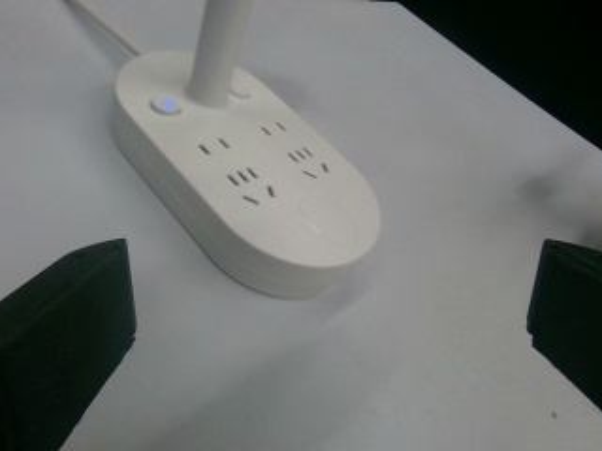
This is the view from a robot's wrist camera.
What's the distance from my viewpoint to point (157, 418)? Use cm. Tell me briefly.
The estimated depth of point (157, 418) from the camera is 15.0cm.

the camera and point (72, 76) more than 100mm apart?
yes

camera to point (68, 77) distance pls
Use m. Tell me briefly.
From the lens, point (68, 77) is about 0.250m away.

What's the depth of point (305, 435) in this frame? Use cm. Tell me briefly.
Seen from the camera, point (305, 435) lies at a depth of 16.6cm.

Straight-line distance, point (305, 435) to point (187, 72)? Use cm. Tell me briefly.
The 3D distance between point (305, 435) and point (187, 72) comes to 20.7cm.

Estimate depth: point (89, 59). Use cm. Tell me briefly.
The z-distance from the camera to point (89, 59) is 26.9cm.

